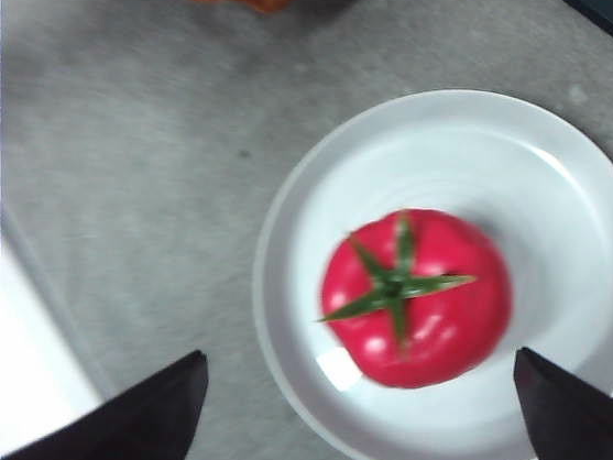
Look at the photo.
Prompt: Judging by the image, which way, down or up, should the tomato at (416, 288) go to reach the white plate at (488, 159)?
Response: up

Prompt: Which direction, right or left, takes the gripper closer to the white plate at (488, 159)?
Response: right

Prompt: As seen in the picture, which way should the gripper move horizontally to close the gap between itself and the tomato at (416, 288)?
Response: right

